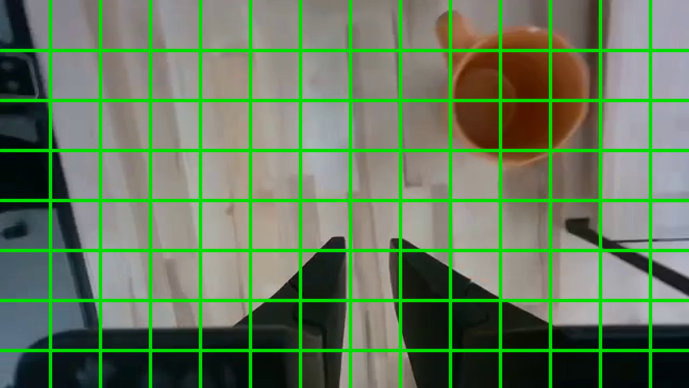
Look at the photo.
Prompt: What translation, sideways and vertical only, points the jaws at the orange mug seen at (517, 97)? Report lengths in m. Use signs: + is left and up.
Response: [-0.142, 0.026]

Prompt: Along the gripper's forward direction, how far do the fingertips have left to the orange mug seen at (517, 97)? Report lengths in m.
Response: 0.221

